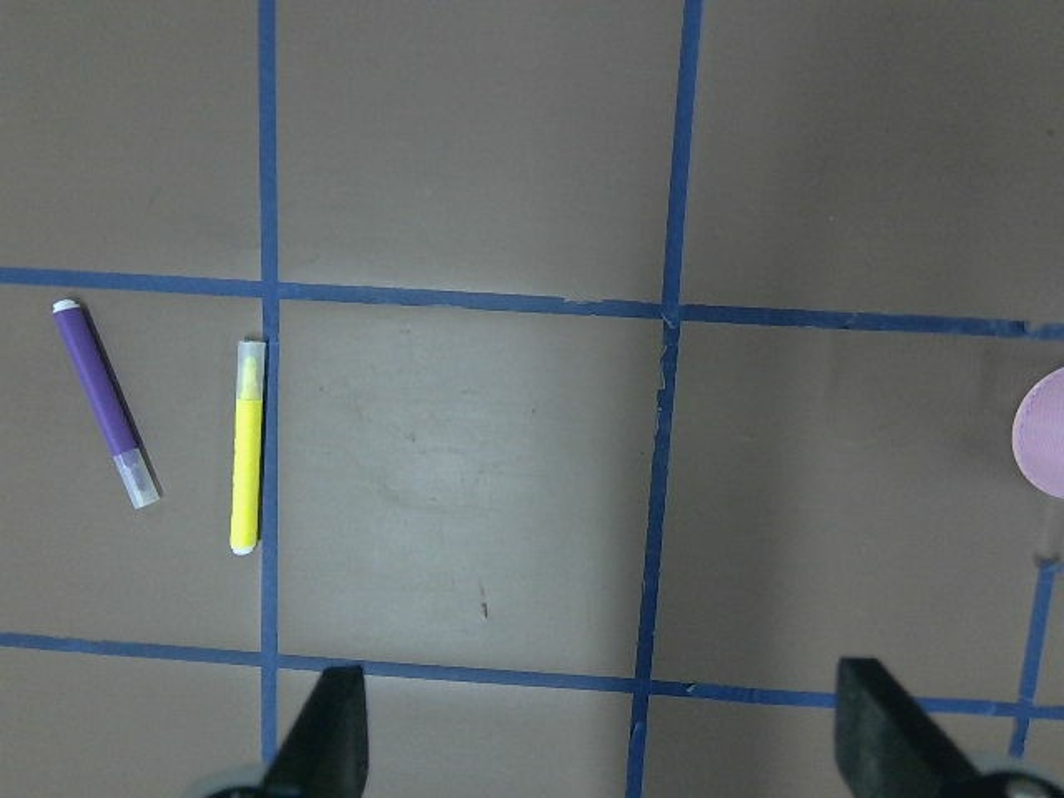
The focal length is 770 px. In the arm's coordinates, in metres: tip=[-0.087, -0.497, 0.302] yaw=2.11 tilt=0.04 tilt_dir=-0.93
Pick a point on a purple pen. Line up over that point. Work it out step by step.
Purple pen: at (68, 315)
Where the gripper would land: (579, 436)
Error right in the picture ≈ -0.305 m
Error up in the picture ≈ 0.080 m
Picture right, in the arm's axes = (cos(yaw), sin(yaw)) = (cos(2.11), sin(2.11)) = (-0.513, 0.858)
Picture up, in the arm's axes = (-sin(yaw), cos(yaw)) = (-0.858, -0.513)
Move = error right * picture right + error up * picture up = -0.305 * (-0.513, 0.858) + 0.080 * (-0.858, -0.513) = (0.088, -0.303) m
New position = tip + move = (-0.087, -0.497) + (0.088, -0.303) = (0.001, -0.800) m
Distance to move = sqrt(0.088^2 + (-0.303)^2) = 0.316 m
Already lined up (within 0.02 m)? 0.316 >= 0.02, so no
